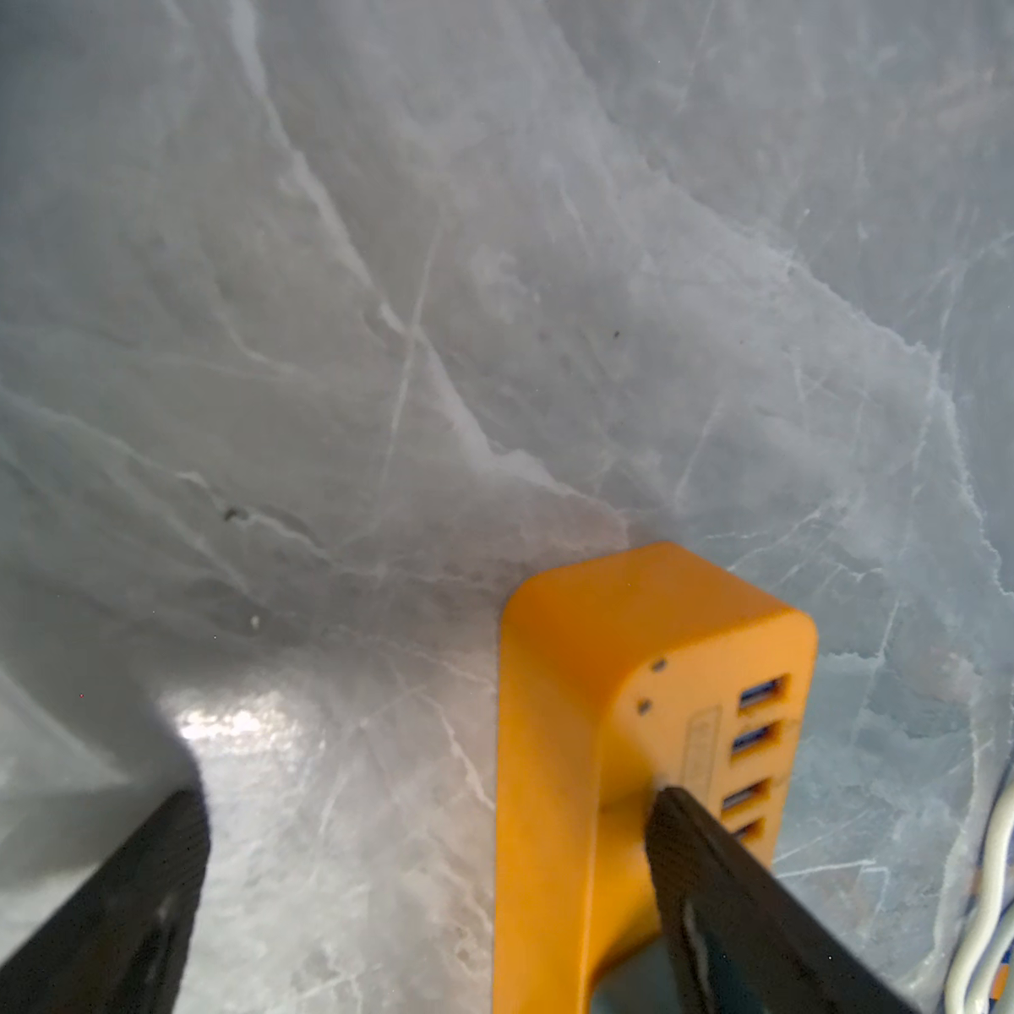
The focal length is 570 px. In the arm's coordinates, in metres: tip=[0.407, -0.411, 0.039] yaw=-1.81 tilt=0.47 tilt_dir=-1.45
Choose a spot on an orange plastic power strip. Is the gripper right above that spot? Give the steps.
Orange plastic power strip: pixel (569, 702)
Spot straight below the gripper: (394, 749)
Offset right in the picture ≈ 0.021 m
Offset up in the picture ≈ 0.020 m
Picture right, in the arm's axes = (cos(yaw), sin(yaw)) = (cos(-1.81), sin(-1.81)) = (-0.237, -0.972)
Picture up, in the arm's axes = (-sin(yaw), cos(yaw)) = (0.972, -0.237)
Move = offset right × picture right + offset up × picture up = 0.021 × (-0.237, -0.972) + 0.020 × (0.972, -0.237) = (0.014, -0.025) m
Goal = tip + move = (0.407, -0.411) + (0.014, -0.025) = (0.421, -0.436) m
Distance to move = √(0.014² + (-0.025)²) = 0.029 m
Lined up (within 0.02 m)? 0.029 ≥ 0.02, so no
